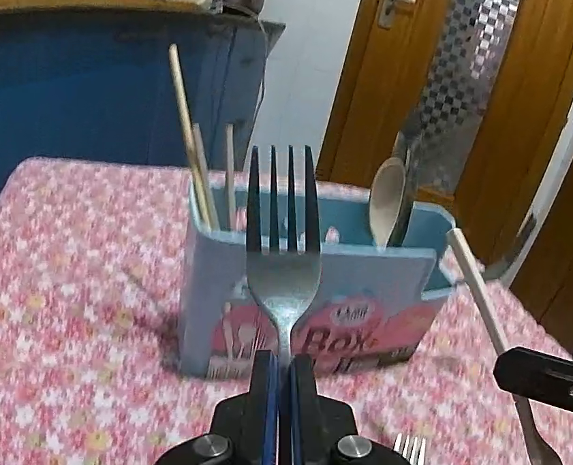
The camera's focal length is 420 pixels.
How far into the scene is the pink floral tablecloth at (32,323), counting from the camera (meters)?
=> Roughly 0.254 m from the viewpoint.
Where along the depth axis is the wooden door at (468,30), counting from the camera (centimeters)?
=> Somewhere near 130.0 cm.
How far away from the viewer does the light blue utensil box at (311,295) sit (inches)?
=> 5.2 in.
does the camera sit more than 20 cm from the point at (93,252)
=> yes
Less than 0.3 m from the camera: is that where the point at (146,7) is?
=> no
